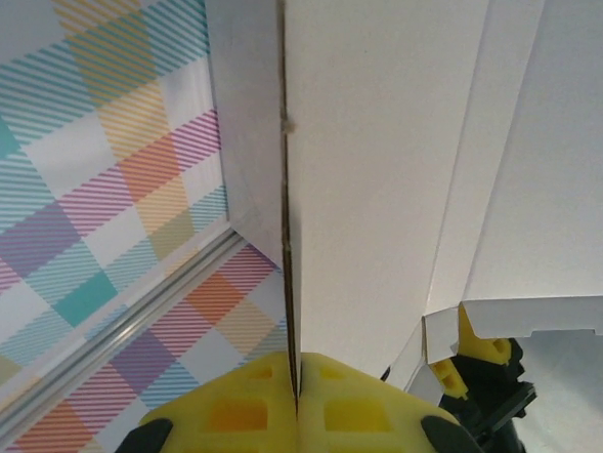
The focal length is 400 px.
Q1. Who is nearer to the camera, point column 571, row 186 or point column 321, row 385? Answer in a sentence.
A1. Between point column 571, row 186 and point column 321, row 385, the one more in the foreground is point column 321, row 385.

Q2. Depth difference? point column 456, row 278 vs. point column 527, row 63. Measure in cm. Round it. Answer in a sentence.
A2. The depth offset of point column 456, row 278 relative to point column 527, row 63 is 7 centimeters.

Q3. How far back from the lens is point column 345, row 394 in cm? Round it. Answer in a sentence.
A3. The range from the camera to point column 345, row 394 is 7 centimeters.

Q4. depth from camera for point column 28, row 329
Measure in cm. Round it. Answer in a sentence.
A4. The distance from the camera to point column 28, row 329 is 58 centimeters.

Q5. Let me know the depth of point column 521, row 261. Measure in cm. Round it. Answer in a sentence.
A5. In camera coordinates, point column 521, row 261 has a depth of 24 centimeters.

Q6. distance point column 527, row 63 and point column 571, row 186
Measure in cm. Round it. Answer in a sentence.
A6. In the real scene, point column 527, row 63 and point column 571, row 186 are separated by 7 centimeters, point to point.

